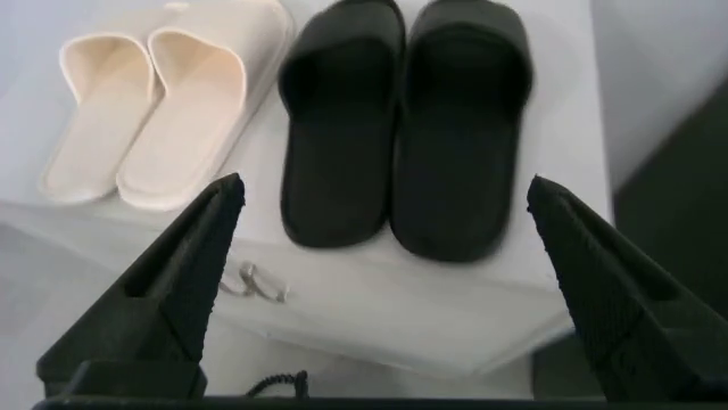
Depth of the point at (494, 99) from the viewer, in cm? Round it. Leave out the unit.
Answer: 29
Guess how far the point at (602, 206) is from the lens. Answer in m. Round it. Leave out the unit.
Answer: 0.26
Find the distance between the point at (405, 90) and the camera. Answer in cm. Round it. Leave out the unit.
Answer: 29
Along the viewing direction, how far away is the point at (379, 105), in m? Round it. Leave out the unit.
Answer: 0.30
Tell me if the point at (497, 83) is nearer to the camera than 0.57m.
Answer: yep
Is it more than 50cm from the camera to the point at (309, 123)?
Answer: nope
